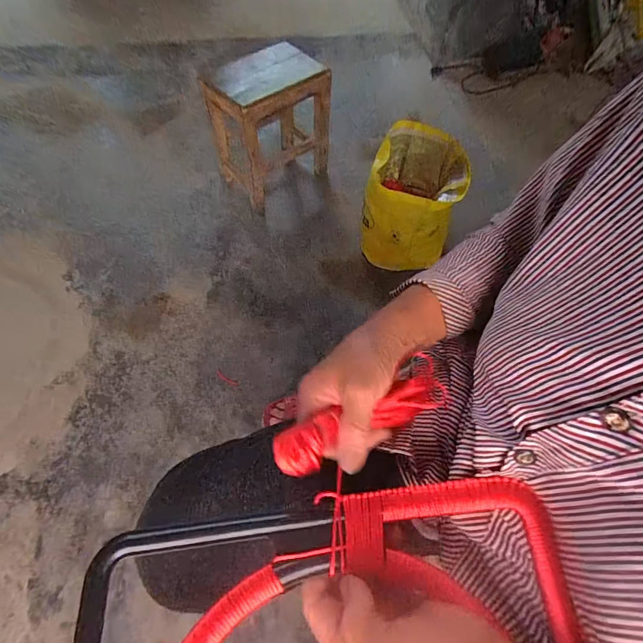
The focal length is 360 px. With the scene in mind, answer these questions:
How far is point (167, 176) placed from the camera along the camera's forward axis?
46.25 inches

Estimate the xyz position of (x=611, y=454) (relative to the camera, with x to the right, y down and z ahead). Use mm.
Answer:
(168, 77, 211)

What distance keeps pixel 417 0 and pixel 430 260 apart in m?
1.336

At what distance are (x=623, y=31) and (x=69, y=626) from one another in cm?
214.7

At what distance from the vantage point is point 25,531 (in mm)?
641

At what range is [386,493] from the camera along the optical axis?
0.919 ft

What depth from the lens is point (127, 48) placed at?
1.542m

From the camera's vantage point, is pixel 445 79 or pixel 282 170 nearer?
pixel 282 170

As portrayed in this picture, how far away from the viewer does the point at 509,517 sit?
0.276 m

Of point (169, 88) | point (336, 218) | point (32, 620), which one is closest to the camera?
point (32, 620)

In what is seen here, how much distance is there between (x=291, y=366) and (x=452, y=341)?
51.0cm

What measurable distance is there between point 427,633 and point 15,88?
1.989 metres

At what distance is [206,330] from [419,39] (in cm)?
146.8

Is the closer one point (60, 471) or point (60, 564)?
point (60, 564)

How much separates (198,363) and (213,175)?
601 millimetres

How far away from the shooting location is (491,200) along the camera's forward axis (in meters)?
1.131

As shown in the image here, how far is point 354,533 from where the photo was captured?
26.9 cm

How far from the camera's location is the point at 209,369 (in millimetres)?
812

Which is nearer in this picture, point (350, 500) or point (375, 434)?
point (350, 500)

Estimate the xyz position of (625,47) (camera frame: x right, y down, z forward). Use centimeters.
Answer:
(104.3, -93.9, 124.7)

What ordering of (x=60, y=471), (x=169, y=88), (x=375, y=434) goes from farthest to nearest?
1. (x=169, y=88)
2. (x=60, y=471)
3. (x=375, y=434)

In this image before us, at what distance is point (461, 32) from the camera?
123.9cm

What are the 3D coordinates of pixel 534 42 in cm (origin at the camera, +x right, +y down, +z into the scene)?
(81.6, -106.7, 139.0)
